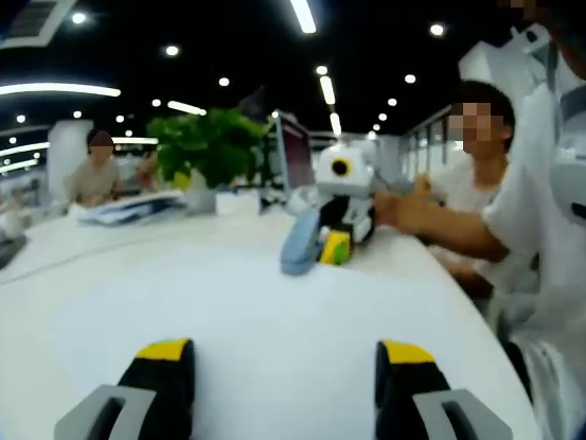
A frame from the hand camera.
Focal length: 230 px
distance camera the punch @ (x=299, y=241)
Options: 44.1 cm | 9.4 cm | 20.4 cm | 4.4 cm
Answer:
20.4 cm
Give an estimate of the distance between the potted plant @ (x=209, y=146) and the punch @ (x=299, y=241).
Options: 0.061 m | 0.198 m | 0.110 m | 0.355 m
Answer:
0.355 m
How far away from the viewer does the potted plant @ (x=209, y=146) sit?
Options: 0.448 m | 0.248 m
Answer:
0.448 m
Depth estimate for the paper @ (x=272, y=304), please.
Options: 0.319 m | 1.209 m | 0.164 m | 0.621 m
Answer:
0.164 m
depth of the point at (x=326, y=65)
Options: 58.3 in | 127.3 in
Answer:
127.3 in
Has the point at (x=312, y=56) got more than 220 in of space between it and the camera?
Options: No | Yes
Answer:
No
